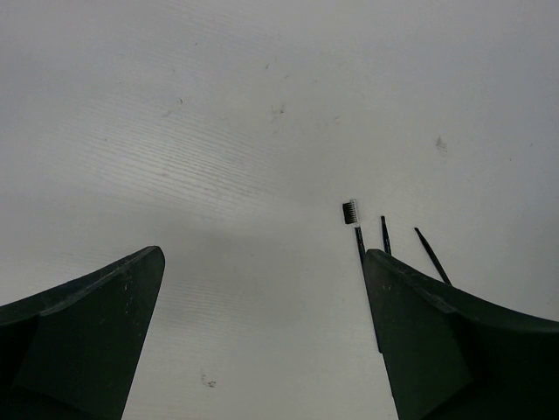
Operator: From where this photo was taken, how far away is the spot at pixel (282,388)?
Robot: approximately 347 millimeters
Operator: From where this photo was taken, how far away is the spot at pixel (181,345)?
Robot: approximately 316 millimeters
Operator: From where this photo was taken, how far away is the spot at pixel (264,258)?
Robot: approximately 334 millimeters
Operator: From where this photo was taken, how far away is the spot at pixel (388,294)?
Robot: approximately 119 millimeters
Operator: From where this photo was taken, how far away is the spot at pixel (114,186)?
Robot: approximately 292 millimeters
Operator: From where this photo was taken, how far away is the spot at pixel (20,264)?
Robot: approximately 275 millimeters
